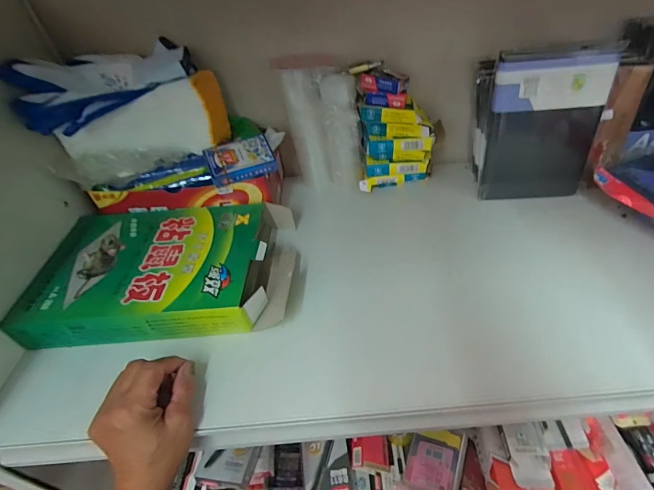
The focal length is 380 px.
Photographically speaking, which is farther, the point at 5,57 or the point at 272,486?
the point at 272,486

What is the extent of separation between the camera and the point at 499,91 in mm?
485

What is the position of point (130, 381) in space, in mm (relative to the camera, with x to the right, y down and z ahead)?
(-185, 130, 389)

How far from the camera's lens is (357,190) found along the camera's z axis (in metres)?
0.64

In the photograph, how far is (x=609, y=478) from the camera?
647mm

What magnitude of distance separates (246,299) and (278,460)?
0.45 metres

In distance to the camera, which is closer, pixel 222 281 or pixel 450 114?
pixel 222 281

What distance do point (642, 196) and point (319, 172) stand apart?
46.9cm

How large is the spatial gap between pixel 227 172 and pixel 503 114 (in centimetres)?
39.0

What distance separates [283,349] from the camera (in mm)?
471

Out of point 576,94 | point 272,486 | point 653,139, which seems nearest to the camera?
point 576,94

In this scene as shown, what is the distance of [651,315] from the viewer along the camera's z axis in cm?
41.3

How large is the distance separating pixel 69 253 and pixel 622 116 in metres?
0.78

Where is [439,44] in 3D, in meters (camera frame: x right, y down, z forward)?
(0.171, -0.303, 0.564)

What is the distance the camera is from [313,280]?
520 millimetres

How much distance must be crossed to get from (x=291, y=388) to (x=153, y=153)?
366mm

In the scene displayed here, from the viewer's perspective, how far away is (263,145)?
56.1 centimetres

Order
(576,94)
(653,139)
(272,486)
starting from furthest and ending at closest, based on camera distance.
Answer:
(272,486), (653,139), (576,94)

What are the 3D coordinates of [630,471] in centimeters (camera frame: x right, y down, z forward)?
(54.4, 40.6, 63.3)

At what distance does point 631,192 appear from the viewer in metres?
0.46

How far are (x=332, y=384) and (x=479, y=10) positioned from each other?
561mm

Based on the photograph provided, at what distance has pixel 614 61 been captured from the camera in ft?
1.47

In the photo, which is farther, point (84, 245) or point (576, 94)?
point (84, 245)
